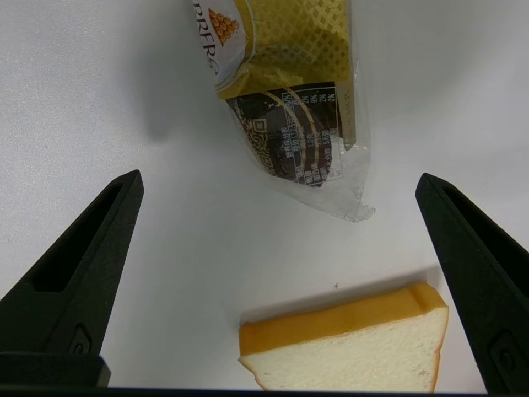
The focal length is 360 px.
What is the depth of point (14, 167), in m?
0.14
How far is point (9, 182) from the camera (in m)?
0.14
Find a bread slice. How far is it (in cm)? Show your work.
Position in the image: (358, 346)
Edges: (239, 337), (443, 337)
Size in the image = 443 - 239 = 204 px
True size ≈ 11.2 cm
Depth = focal length * true size / size in the image = 360 * 11.2 / 204 = 19.8 cm
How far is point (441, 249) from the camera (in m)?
0.10
